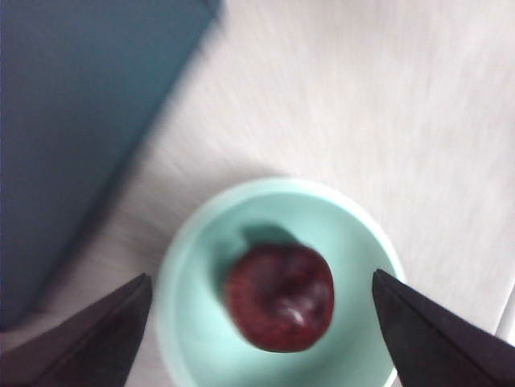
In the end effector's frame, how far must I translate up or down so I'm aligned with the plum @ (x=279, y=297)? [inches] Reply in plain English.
The TCP, moving up or down in the gripper's own frame to center on the plum @ (x=279, y=297), needs to go 1.5in down.
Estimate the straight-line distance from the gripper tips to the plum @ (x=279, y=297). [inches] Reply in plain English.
The distance separating the plum @ (x=279, y=297) from the fingertips is 2.3in.
